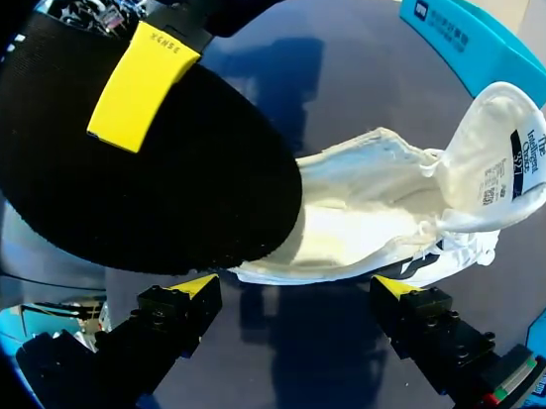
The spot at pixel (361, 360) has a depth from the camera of fifteen centimetres.
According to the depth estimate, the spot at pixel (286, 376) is sixteen centimetres from the camera.
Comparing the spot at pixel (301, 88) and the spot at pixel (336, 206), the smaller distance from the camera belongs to the spot at pixel (336, 206).
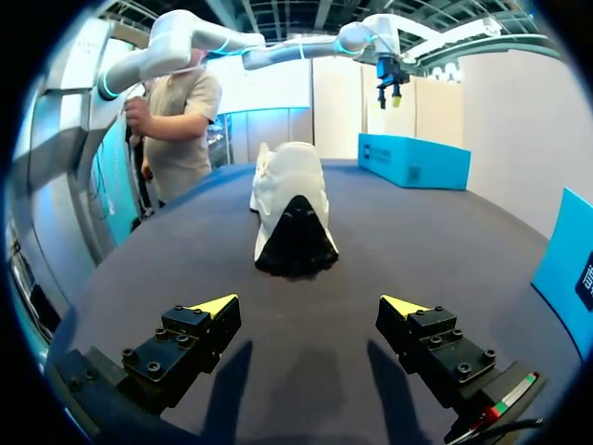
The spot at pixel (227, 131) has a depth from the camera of one hundred eighty-seven centimetres.
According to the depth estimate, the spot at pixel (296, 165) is sixteen centimetres from the camera.
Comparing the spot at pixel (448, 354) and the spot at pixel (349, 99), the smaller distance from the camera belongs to the spot at pixel (448, 354).
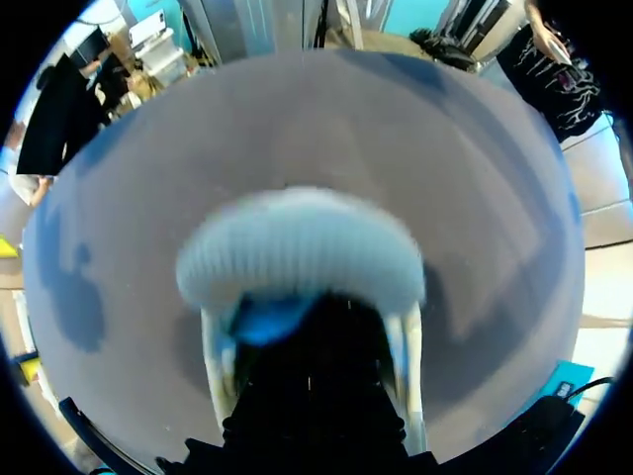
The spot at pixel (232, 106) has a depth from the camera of sixteen centimetres.
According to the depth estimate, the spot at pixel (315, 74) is seventeen centimetres from the camera.
